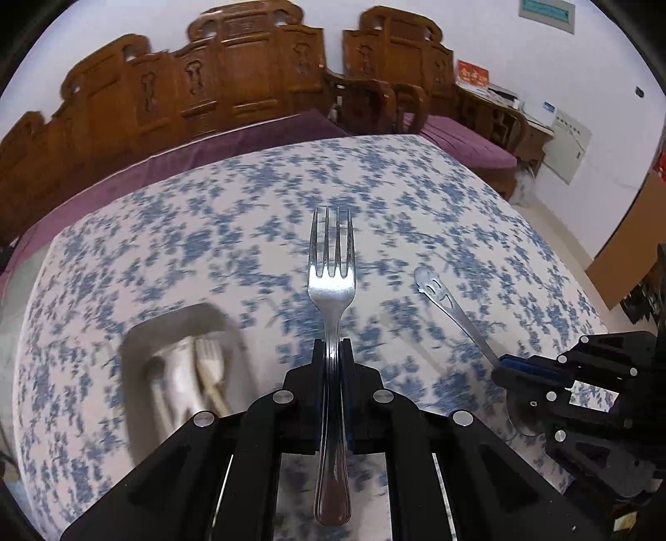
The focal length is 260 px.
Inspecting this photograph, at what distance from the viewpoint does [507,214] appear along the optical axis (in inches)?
16.34

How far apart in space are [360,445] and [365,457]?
0.538ft

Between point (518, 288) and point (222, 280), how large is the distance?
41.1 cm

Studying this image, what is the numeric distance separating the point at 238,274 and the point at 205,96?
40.46 inches

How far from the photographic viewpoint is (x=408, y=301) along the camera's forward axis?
0.288 m

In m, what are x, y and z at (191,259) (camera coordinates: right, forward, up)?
(-0.195, 0.316, 0.032)

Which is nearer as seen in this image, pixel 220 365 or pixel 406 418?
pixel 406 418

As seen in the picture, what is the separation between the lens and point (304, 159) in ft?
1.596

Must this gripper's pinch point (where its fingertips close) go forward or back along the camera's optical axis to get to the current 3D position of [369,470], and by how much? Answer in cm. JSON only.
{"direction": "forward", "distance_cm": 4.9}

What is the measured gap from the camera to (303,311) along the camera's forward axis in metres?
0.277

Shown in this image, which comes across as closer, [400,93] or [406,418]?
[406,418]

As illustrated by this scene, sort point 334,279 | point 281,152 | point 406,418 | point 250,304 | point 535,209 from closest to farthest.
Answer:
1. point 406,418
2. point 334,279
3. point 250,304
4. point 281,152
5. point 535,209

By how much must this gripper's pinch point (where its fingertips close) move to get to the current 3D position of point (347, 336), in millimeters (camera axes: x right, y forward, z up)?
(16, 130, -20)

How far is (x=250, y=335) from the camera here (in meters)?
0.256

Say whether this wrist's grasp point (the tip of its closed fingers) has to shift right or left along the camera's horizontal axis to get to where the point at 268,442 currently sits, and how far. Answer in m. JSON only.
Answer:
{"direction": "left", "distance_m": 0.018}

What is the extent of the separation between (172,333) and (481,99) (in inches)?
62.34

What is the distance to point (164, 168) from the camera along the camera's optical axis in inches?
28.15

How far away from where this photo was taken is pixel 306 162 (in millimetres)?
477

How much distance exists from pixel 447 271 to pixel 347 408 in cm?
28.9

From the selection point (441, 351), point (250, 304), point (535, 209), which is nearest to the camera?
point (441, 351)

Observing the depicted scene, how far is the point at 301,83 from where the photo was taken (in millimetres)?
901

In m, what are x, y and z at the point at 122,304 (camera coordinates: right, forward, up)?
(-0.294, 0.267, -0.029)

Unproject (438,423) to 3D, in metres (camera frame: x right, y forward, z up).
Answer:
(0.034, 0.069, -0.045)

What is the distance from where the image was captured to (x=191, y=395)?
20.3 centimetres

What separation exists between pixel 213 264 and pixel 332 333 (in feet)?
0.810

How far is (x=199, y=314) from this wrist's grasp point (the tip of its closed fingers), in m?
0.153

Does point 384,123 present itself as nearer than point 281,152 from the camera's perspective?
No
